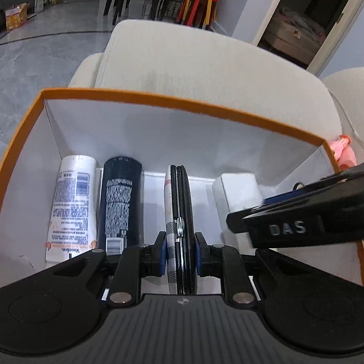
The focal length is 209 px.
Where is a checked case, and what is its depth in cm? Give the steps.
Position in the image: (179, 223)
Opposite edges: (166, 231), (193, 229)
Apparent size = √((193 - 166)² + (231 - 229)²) = 27 px
True size ≈ 1.8 cm
Distance = focal length × true size / apparent size = 209 × 1.8 / 27 = 13.9 cm
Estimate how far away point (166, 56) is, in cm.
29.6
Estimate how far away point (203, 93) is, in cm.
31.6
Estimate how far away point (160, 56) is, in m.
0.294
